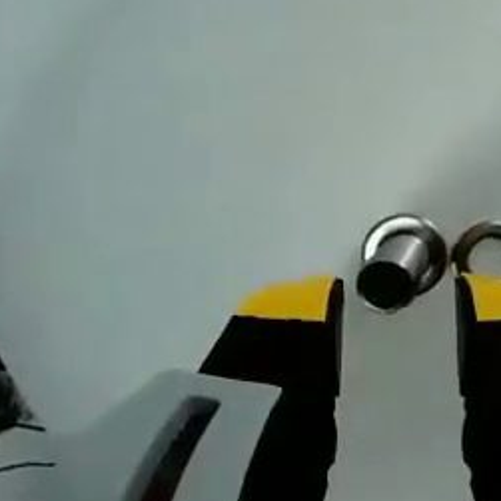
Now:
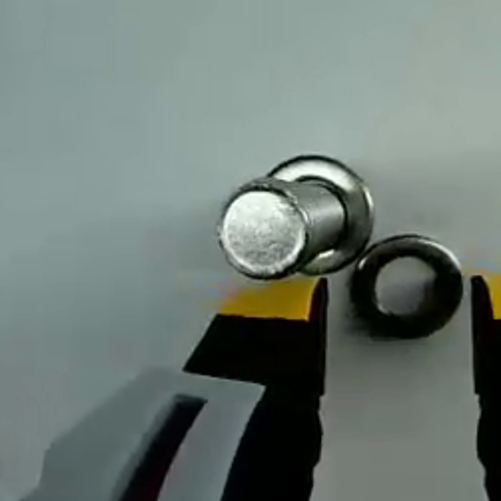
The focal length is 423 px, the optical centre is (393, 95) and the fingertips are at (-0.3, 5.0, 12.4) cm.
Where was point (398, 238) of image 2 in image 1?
[468, 233]
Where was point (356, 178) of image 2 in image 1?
[413, 217]
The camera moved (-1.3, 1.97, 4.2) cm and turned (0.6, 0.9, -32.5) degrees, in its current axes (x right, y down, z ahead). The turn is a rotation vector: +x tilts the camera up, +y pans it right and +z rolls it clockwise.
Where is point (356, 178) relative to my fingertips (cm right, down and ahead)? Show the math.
In image 1: (413, 217)
Lens distortion: too large to triangulate
Estimated depth ≈ 13.6 cm
Right of the camera = (x - centre x) · depth / focal length = (356 - 393) · 13.6 / 423 = -1.2 cm
Down from the camera = (y - centre y) · depth / focal length = (178 - 95) · 13.6 / 423 = 2.7 cm
Offset = (right, down, depth) - fingertips = (-1.2, 2.7, 13.6) - (-0.3, 5.0, 12.4) = (-0.9, -2.3, 1.2) cm
Would closing now pinch that exact spot? no
